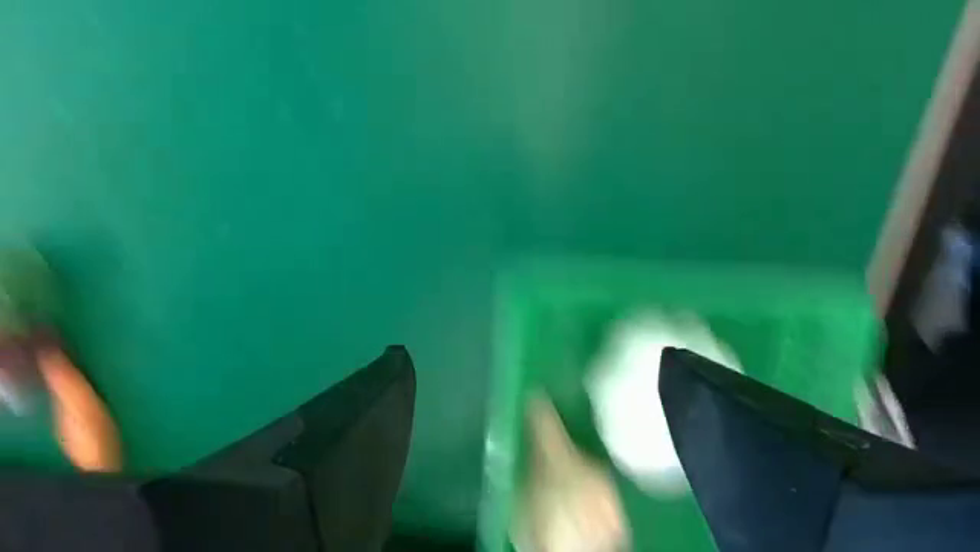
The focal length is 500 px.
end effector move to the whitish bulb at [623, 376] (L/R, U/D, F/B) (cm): 4.7 right / 6.0 down / 9.6 forward
